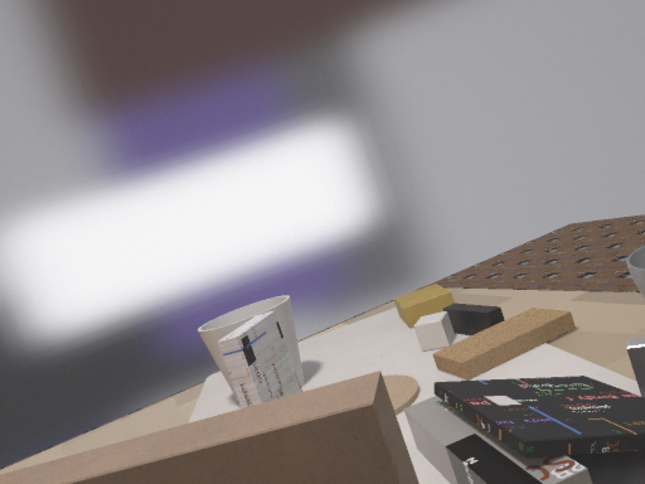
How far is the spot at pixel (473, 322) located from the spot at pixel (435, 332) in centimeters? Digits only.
3.4
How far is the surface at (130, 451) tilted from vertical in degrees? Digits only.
90
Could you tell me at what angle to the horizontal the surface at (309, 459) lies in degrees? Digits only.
90
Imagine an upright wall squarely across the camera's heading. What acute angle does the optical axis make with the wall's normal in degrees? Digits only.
3
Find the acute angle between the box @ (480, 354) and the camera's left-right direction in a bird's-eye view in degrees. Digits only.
18
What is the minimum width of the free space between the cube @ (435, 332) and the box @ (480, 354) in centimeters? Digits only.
3.8
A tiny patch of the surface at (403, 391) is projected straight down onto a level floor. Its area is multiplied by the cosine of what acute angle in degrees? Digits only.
0
